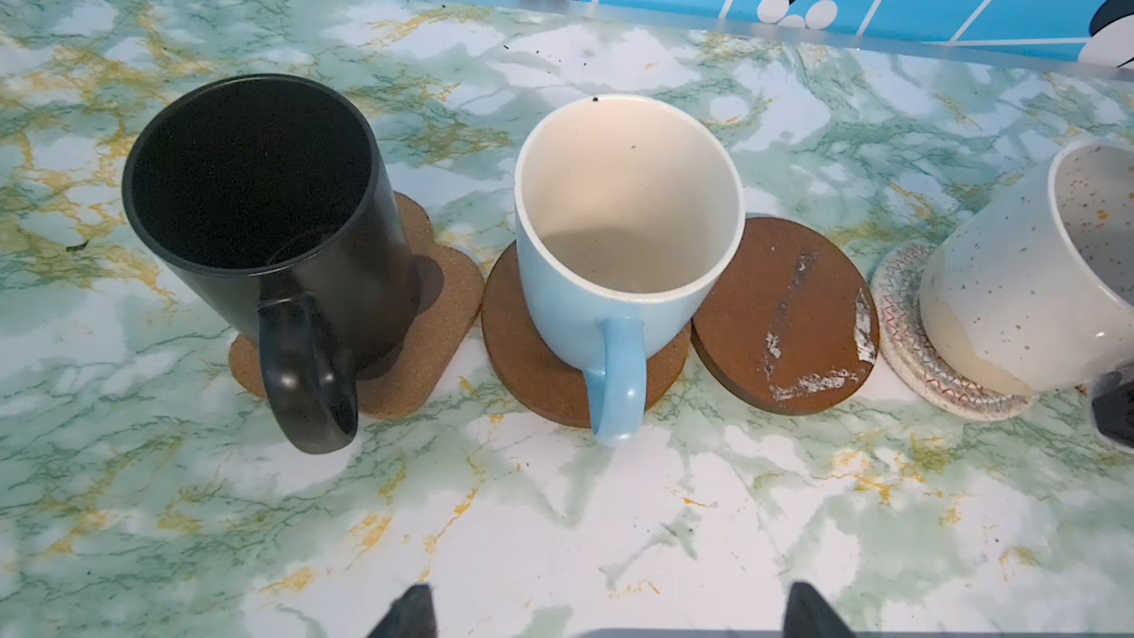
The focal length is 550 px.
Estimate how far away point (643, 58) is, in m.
0.391
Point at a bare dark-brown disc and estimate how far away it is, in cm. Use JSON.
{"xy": [784, 314], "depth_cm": 30.4}
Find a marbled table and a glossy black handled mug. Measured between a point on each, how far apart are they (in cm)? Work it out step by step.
Marbled table: at (124, 520), depth ≈ 23.1 cm
Glossy black handled mug: at (260, 213), depth ≈ 24.4 cm
Difference in the image plane ≈ 13.1 cm
Depth difference = 24.4 - 23.1 = 1.3 cm
Straight-line distance = sqrt(difference in the image plane^2 + depth difference^2) = sqrt(13.1^2 + 1.3^2) = 13.2 cm
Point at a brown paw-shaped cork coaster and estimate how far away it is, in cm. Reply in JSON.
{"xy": [446, 314], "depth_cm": 28.3}
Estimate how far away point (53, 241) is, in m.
0.276
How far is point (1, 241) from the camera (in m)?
0.272
